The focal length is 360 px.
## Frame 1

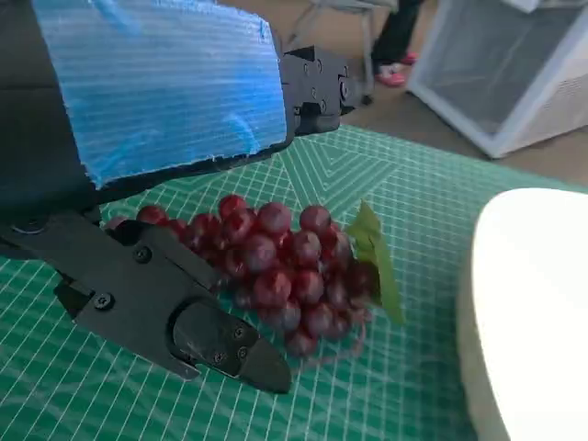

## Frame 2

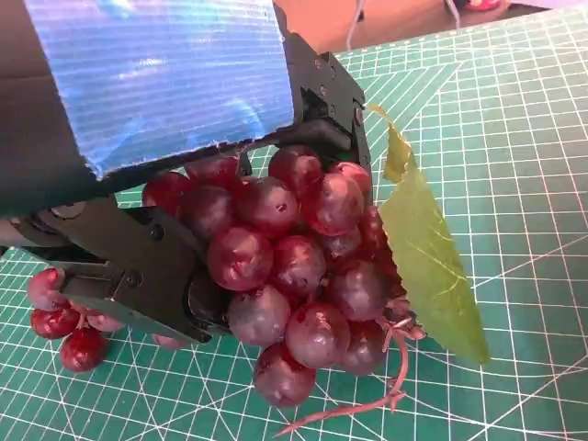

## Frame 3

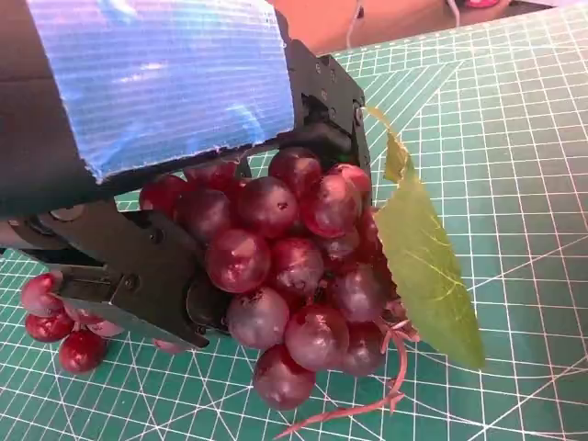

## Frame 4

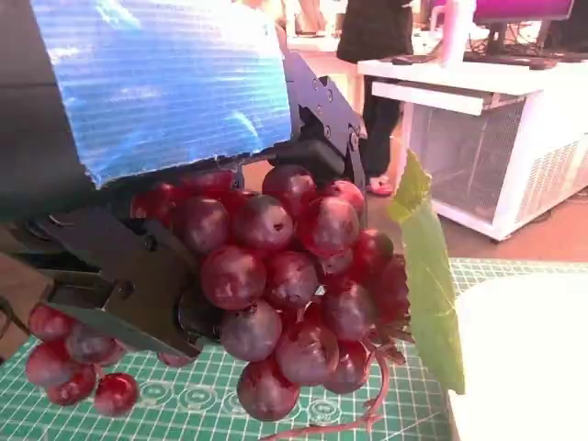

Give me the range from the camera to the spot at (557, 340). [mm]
It's 254 mm away.

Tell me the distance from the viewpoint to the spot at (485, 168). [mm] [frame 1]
Its depth is about 353 mm.

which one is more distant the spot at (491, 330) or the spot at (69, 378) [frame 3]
Probably the spot at (69, 378).

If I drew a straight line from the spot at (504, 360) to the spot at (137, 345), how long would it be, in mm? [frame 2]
Straight line: 135 mm.

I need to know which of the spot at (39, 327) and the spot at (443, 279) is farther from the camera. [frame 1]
The spot at (443, 279), I'd say.

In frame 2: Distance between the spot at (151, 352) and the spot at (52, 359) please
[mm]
They're about 54 mm apart.

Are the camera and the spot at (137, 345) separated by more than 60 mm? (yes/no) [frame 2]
yes

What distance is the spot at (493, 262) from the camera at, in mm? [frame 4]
373 mm or so.

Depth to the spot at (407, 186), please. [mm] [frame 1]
Maybe 314 mm.

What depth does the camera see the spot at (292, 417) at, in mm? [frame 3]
The spot at (292, 417) sits about 113 mm away.

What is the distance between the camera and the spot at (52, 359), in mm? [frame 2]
Maybe 160 mm.

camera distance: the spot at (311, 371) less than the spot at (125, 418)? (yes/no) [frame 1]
no

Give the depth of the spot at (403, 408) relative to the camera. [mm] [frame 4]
It's about 229 mm away.

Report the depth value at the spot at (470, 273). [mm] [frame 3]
Somewhere near 125 mm.

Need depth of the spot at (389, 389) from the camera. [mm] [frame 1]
The depth is 194 mm.

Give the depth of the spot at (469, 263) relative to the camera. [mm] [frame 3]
I'd estimate 127 mm.

